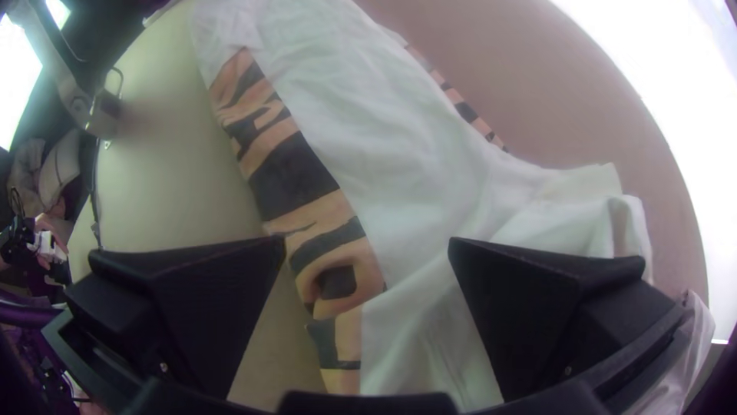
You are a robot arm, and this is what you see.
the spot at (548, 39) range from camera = 21 cm
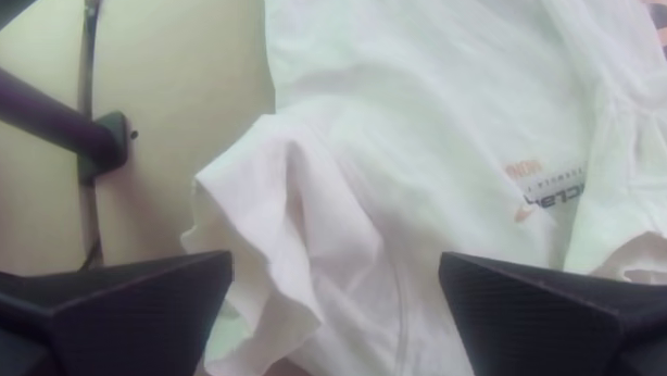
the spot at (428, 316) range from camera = 17 cm
